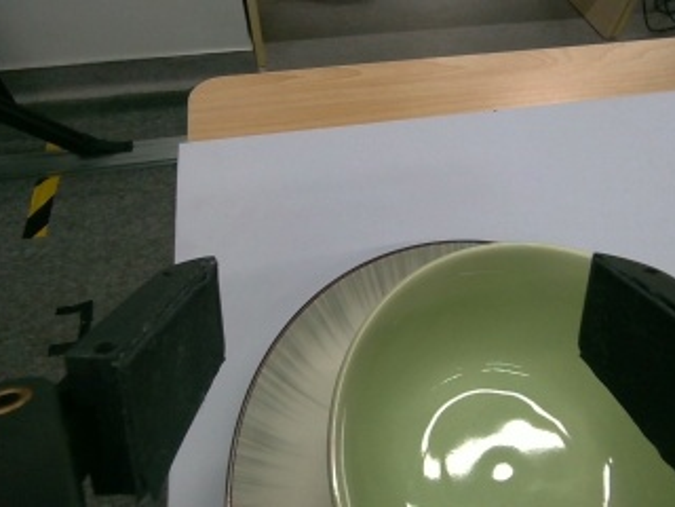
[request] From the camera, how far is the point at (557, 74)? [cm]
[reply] About 35.5 centimeters from the camera.
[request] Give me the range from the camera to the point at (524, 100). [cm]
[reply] Approximately 33.8 centimeters.
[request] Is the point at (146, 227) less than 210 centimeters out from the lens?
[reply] Yes
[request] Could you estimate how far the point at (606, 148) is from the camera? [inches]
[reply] 10.9 inches from the camera.
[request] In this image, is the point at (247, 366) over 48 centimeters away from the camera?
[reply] No
